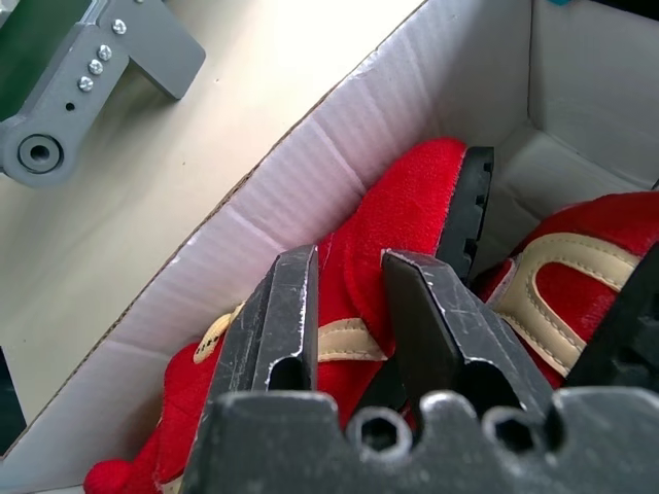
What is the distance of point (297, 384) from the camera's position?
62 millimetres

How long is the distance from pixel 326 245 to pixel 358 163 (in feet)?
0.091

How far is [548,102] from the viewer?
0.530 feet

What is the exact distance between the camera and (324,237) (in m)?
0.133

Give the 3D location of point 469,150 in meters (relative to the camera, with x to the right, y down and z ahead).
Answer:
(0.041, -0.028, 0.118)

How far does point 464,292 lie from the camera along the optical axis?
7.4 cm

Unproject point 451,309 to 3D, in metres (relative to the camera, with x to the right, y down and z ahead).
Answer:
(0.022, 0.011, 0.070)

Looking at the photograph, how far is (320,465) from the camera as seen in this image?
42 millimetres

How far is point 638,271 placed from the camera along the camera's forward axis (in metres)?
0.085

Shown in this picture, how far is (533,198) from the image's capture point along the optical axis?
17.2cm

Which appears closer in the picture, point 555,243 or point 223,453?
point 223,453

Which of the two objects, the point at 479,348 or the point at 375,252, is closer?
the point at 479,348

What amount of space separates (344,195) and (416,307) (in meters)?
0.063

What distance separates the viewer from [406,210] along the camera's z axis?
0.111 metres

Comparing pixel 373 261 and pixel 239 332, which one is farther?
pixel 373 261

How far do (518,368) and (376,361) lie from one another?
0.046 m

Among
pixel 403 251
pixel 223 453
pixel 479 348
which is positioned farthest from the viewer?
pixel 403 251

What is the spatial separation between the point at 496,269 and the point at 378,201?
0.151 ft

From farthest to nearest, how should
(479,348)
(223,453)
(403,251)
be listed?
(403,251)
(479,348)
(223,453)

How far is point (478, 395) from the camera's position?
0.207 feet

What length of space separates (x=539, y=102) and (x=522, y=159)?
2.4 centimetres

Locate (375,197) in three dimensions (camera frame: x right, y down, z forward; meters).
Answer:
(0.014, -0.014, 0.115)
